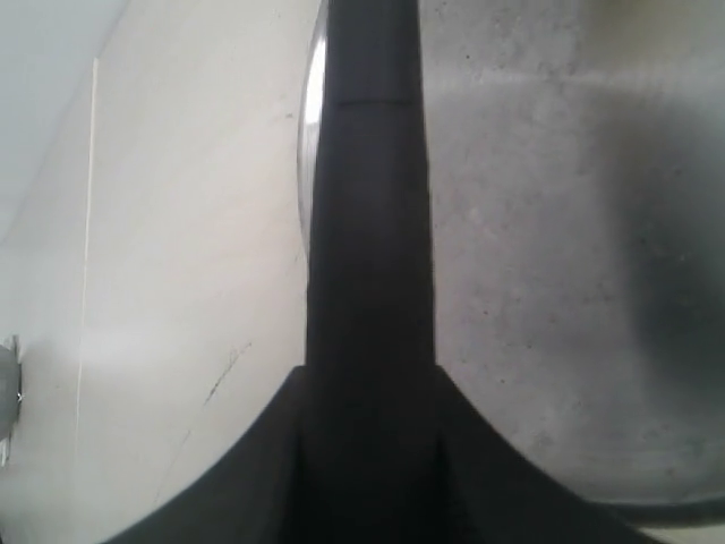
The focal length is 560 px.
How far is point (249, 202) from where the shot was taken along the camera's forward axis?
29.0 cm

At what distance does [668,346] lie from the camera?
0.369 feet

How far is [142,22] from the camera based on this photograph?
1.636ft

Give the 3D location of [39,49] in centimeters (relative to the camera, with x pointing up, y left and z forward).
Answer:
(22.8, 36.4, 63.9)

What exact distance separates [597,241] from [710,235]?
2.4 cm

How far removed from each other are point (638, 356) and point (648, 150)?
0.146 ft

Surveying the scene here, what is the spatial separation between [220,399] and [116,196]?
0.987ft

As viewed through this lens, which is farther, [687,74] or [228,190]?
[228,190]

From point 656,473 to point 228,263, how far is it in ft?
0.783

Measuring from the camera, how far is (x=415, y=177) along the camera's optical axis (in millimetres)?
87

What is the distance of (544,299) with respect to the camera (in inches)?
5.44

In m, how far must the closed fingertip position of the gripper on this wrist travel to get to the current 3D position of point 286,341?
0.132

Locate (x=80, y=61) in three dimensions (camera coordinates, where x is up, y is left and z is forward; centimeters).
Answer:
(22.2, 33.0, 66.6)

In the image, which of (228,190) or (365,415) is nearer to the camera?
(365,415)

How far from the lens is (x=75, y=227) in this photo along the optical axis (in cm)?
66.6

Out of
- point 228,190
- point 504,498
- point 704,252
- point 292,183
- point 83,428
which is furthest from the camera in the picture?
point 83,428

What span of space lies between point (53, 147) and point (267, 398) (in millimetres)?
760

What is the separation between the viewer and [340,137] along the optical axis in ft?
0.290

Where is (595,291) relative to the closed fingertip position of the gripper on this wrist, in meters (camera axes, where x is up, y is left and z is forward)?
(0.024, -0.052, 0.008)

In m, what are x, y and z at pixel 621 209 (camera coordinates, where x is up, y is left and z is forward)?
(0.009, -0.058, 0.125)

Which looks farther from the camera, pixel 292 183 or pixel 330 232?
pixel 292 183

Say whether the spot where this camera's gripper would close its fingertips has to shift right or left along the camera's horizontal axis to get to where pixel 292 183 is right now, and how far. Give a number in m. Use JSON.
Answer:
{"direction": "left", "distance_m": 0.033}

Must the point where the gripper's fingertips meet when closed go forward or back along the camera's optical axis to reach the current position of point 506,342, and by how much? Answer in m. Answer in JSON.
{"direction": "forward", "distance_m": 0.025}

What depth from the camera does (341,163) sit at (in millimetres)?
87

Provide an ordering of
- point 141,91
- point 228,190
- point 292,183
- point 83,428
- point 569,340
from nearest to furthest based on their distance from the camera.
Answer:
1. point 569,340
2. point 292,183
3. point 228,190
4. point 141,91
5. point 83,428

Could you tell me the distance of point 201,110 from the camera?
36.0 centimetres

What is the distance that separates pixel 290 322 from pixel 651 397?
15.9 cm
